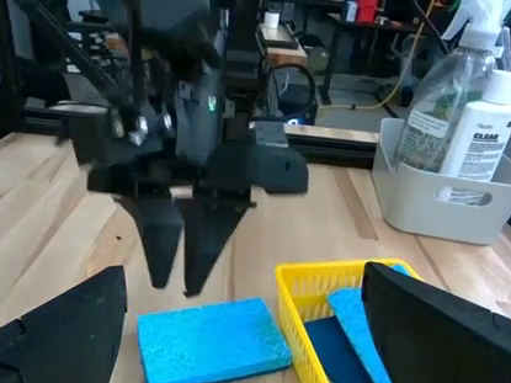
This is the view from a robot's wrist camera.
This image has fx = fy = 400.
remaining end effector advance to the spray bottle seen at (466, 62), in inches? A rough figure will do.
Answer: Roughly 14 inches.
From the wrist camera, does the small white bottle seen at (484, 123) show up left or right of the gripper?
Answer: For the small white bottle seen at (484, 123), it's right.
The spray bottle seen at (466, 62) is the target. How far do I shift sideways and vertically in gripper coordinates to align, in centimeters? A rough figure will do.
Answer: To line the gripper up with the spray bottle seen at (466, 62) in its own frame, it should move 26 centimeters to the right and 6 centimeters up.
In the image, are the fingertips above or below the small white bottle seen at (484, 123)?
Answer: In the image, the fingertips are below the small white bottle seen at (484, 123).
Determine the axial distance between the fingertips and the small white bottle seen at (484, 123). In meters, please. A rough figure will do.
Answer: 0.31 meters in the pointing direction.
